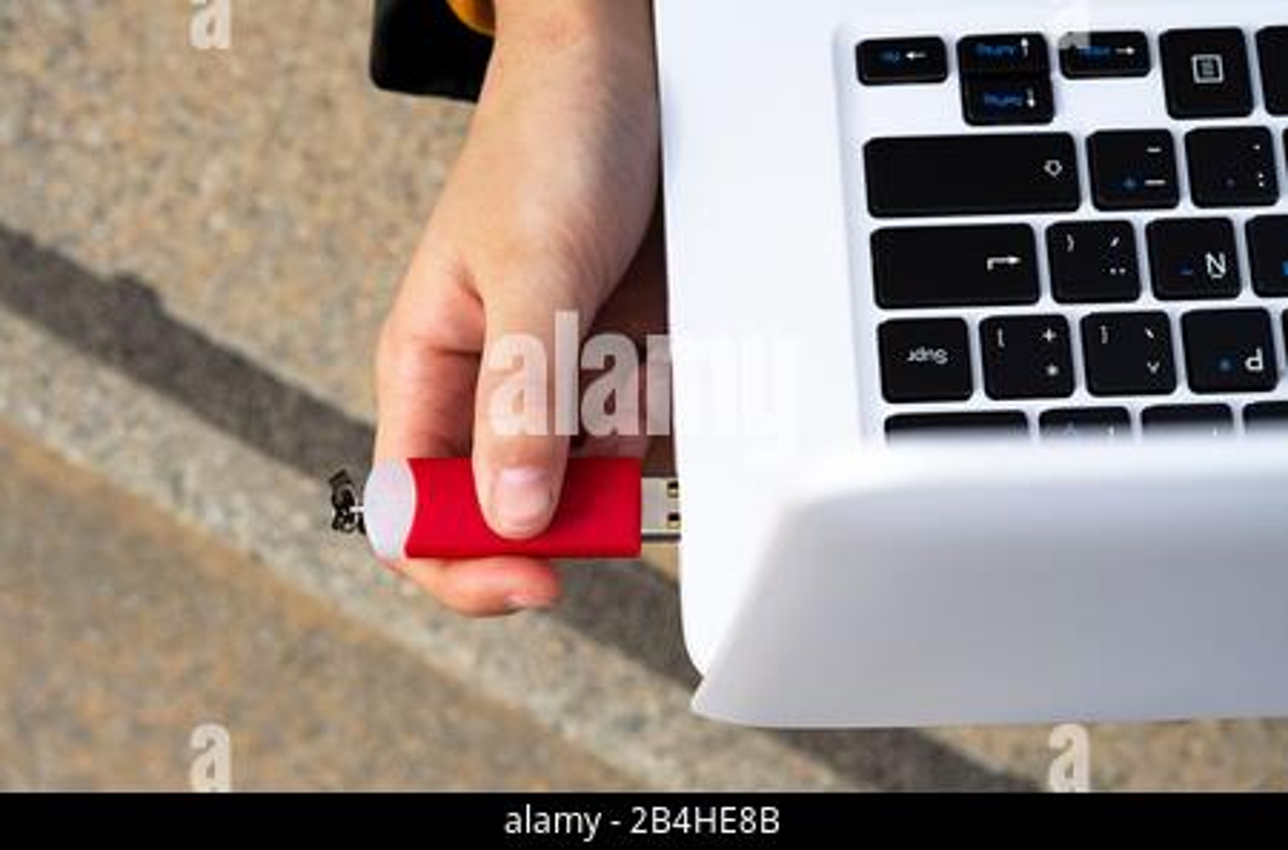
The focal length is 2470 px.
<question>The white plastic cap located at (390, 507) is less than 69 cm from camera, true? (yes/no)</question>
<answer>Yes.</answer>
